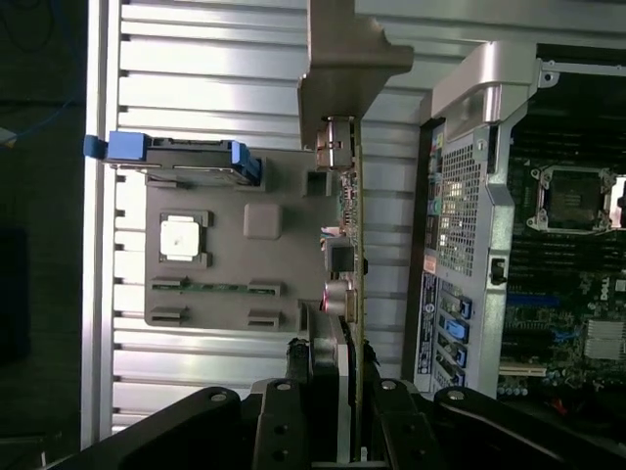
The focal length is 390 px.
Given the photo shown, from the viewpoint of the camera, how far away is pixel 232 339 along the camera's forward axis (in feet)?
1.50

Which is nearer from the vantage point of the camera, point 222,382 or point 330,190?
point 330,190

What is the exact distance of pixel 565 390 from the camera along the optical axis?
0.44 meters

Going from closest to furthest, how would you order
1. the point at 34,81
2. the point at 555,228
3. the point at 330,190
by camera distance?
the point at 330,190 → the point at 555,228 → the point at 34,81

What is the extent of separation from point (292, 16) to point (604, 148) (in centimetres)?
38.2

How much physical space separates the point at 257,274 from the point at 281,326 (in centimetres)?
6.7

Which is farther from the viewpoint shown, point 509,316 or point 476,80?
point 509,316

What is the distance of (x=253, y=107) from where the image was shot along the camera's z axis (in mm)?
442

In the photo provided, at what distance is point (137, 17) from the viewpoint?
437 millimetres

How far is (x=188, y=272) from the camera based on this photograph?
44.5 centimetres

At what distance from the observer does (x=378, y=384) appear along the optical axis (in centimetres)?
11.0

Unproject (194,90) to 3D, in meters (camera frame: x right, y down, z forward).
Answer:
(-0.136, -0.171, 0.441)

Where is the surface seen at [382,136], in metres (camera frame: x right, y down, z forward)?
(0.082, -0.119, 0.445)

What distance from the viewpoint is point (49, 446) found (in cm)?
123.1

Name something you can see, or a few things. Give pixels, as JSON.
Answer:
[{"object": "gpu", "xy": [355, 244]}]

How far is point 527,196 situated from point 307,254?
0.846 ft

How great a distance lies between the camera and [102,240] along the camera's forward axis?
450 mm

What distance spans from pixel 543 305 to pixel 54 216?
1423 mm
